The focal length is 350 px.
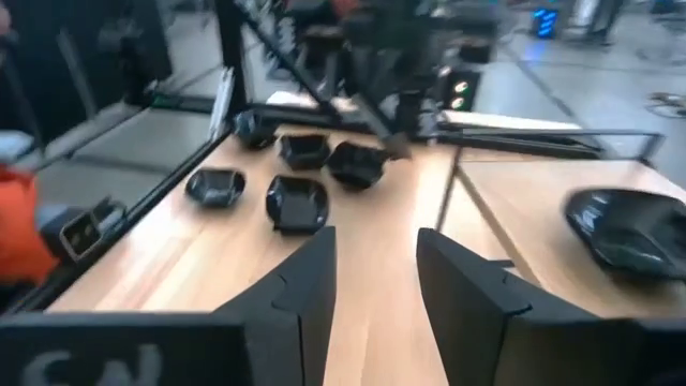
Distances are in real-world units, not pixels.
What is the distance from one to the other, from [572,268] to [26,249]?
841mm

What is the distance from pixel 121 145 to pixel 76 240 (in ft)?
8.714

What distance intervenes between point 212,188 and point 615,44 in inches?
226.39

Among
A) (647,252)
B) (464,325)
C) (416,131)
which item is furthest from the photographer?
(416,131)

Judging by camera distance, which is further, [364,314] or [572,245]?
[364,314]

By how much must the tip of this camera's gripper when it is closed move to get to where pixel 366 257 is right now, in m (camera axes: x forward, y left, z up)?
(0.363, -0.020, -0.070)

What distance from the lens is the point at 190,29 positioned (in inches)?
197.36

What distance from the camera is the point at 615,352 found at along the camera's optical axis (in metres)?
0.038

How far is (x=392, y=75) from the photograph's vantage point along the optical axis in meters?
0.312

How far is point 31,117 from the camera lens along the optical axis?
8.288 ft

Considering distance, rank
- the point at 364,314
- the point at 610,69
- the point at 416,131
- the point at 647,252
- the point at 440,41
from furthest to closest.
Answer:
the point at 610,69, the point at 416,131, the point at 364,314, the point at 440,41, the point at 647,252

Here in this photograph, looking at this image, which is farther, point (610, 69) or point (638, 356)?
point (610, 69)

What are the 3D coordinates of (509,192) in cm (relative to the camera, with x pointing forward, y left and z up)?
(33.0, -15.8, 0.0)

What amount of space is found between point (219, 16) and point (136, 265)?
21.48 inches

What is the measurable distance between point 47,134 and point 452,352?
3.507 meters

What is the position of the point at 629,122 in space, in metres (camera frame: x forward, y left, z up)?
(2.806, -2.332, 0.564)

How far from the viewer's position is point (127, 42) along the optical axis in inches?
32.65

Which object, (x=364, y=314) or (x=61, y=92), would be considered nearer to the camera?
(x=364, y=314)

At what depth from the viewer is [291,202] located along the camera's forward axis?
51.8 cm

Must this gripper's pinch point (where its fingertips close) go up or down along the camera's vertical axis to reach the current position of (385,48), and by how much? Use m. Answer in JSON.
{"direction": "up", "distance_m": 0.142}

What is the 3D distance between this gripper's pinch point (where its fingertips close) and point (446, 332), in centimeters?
3.3

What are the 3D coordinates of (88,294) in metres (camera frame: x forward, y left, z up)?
(0.396, 0.292, -0.117)

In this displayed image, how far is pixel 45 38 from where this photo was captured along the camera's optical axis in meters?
2.513

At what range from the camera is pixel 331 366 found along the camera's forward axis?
1.117 ft

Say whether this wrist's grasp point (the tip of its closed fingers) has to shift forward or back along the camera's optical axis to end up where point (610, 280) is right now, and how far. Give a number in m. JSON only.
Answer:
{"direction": "forward", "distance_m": 0.130}

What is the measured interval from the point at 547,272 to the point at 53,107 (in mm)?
3475

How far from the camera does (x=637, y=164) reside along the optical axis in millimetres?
388
